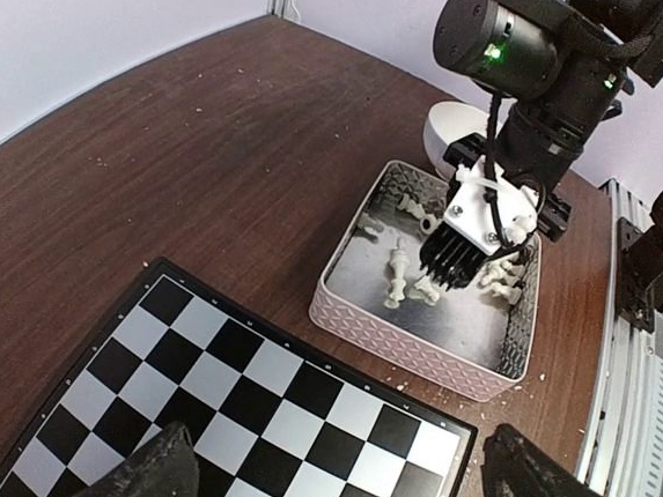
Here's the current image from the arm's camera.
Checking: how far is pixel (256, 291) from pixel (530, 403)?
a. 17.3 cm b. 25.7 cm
b
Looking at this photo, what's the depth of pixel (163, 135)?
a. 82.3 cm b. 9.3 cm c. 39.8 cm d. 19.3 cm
c
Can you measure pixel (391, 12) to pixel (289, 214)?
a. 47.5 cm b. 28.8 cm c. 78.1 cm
a
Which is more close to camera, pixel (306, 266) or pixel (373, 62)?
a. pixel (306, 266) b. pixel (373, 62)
a
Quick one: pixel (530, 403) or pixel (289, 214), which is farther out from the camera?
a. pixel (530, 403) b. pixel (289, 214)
b
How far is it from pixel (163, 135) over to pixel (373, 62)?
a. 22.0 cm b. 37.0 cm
b
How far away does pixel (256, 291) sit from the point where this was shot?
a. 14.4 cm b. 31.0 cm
b
